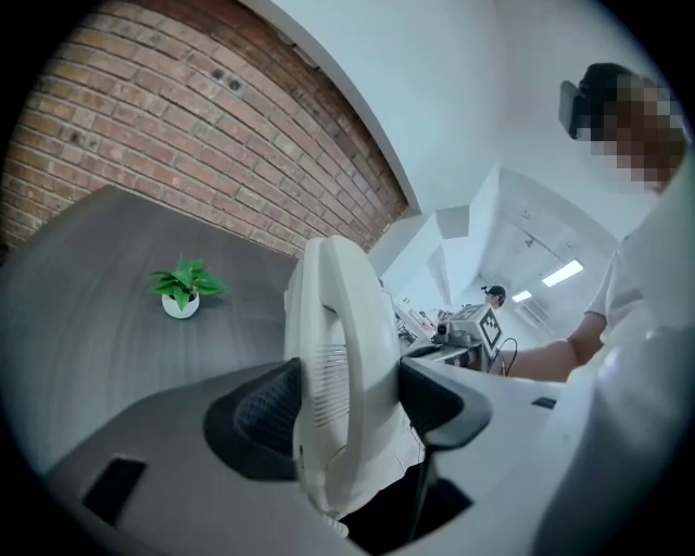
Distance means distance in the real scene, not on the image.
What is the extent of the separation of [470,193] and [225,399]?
1198 mm

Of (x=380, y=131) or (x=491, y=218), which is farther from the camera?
(x=491, y=218)

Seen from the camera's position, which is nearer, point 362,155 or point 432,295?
point 362,155

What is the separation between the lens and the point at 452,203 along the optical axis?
2.740ft

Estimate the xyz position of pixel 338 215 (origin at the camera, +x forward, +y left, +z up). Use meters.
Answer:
(0.792, 0.048, 0.325)

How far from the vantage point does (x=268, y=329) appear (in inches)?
13.24

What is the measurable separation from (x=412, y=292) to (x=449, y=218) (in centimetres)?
136.2

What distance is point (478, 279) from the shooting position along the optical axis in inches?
177.23

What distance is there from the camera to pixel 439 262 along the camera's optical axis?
5.740ft

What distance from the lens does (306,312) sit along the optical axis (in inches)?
3.73

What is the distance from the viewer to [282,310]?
0.425 m

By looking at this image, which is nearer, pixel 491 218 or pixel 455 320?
pixel 455 320

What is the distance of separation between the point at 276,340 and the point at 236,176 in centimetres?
55.5

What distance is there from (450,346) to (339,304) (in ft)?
0.785

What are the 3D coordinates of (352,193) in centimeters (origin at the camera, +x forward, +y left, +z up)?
(75.6, -2.3, 42.8)

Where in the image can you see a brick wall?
(196, 130)

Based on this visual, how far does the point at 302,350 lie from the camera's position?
3.44 inches

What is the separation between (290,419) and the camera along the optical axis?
70mm
